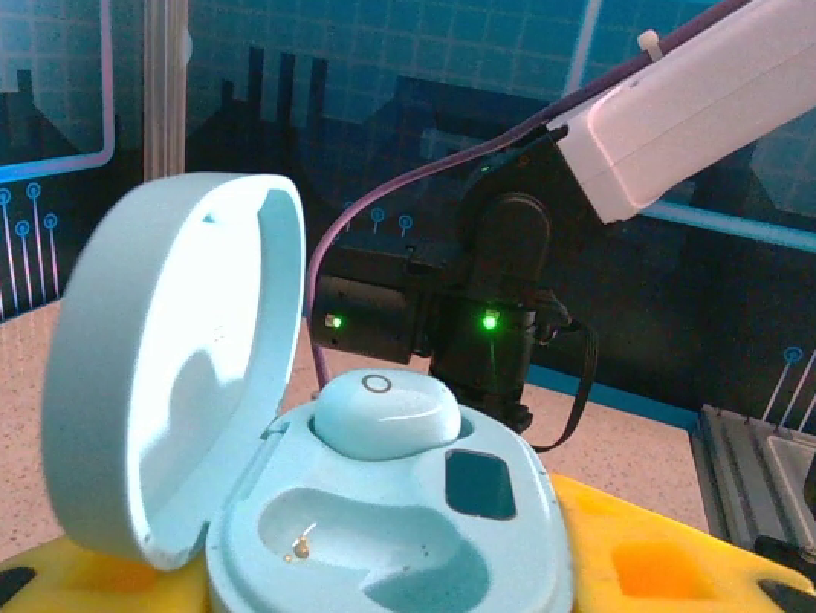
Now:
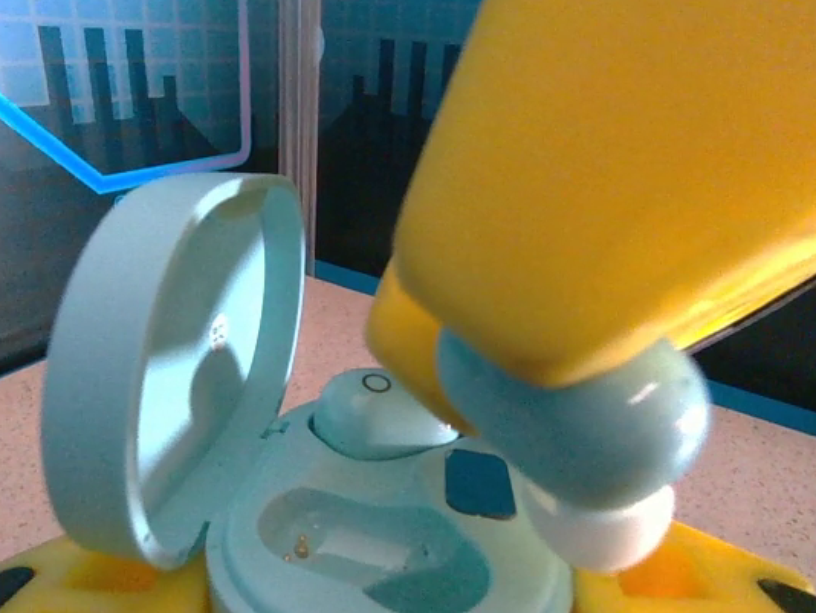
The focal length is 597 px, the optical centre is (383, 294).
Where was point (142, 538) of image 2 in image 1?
on the gripper
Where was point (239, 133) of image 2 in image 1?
[101, 134]
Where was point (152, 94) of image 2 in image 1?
[4, 88]
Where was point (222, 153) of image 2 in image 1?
[82, 153]
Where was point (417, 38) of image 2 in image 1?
[286, 49]
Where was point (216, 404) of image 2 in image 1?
moved
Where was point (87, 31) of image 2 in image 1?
out of view
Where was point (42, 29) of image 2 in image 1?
out of view
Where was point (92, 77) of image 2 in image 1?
out of view
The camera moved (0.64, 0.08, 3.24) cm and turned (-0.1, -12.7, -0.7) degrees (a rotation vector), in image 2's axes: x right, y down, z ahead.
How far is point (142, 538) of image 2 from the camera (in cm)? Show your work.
In image 1: it moves with the camera, so can't triangulate
Depth ≈ 5.4 cm
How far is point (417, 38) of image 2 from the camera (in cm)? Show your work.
In image 1: (286, 49)
Lens distortion: small
Corrected for the turn = (286, 49) rotated by (0.1, 12.7, 0.7) degrees = (422, 50)
Shift in y = 50 - 38 = 12 px
Pixels from centre = 50 - 294 = -244 px
Depth = (focal length · move down - pixels from centre · move ahead) / shift = (597 · 0.08 - (-244) · 3.24) / 12 = (47.76 - (-790.56)) / 12 = 838.32 / 12 = 69.9 cm
